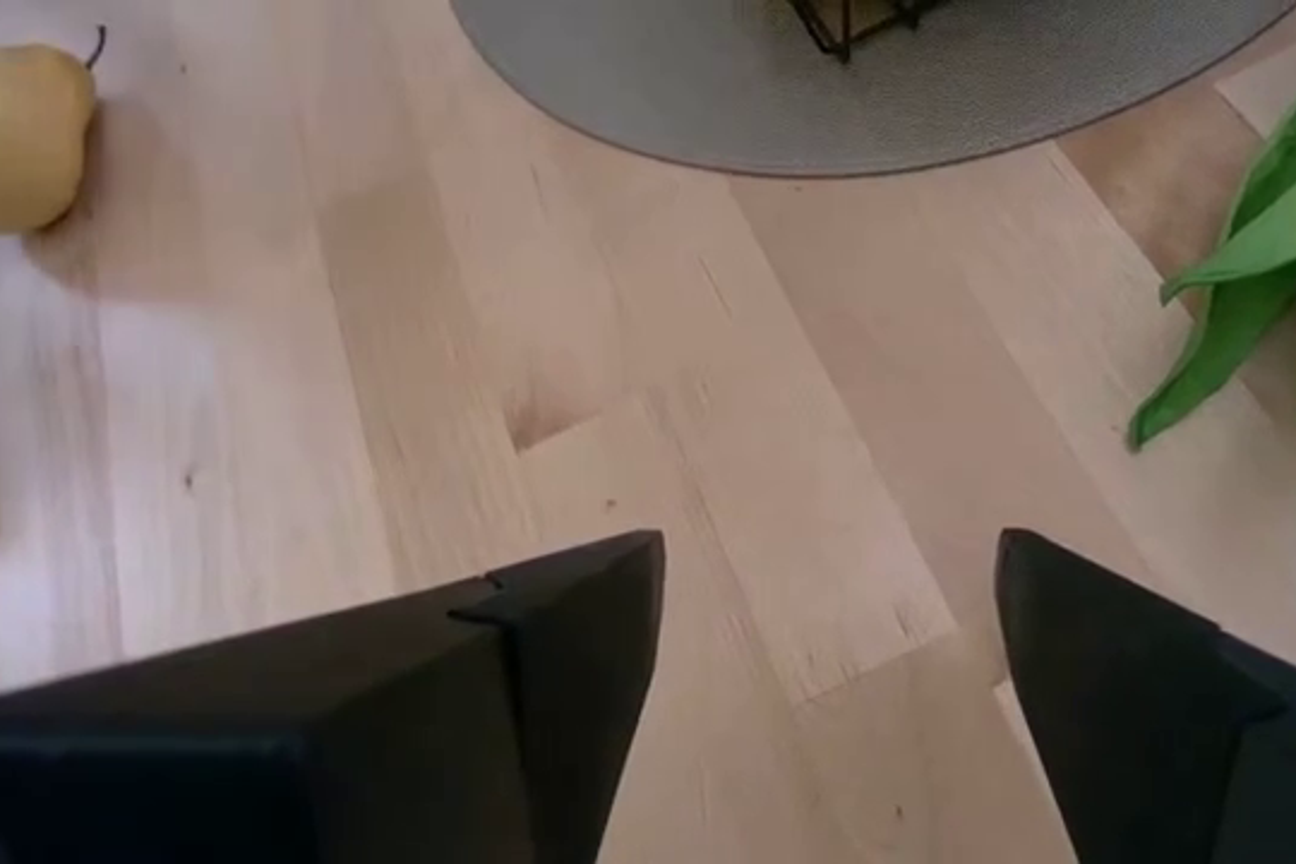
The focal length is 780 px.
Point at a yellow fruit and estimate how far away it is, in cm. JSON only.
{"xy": [39, 85], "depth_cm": 30.0}
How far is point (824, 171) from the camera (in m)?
0.248
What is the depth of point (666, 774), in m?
0.194
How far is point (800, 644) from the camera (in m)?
0.199
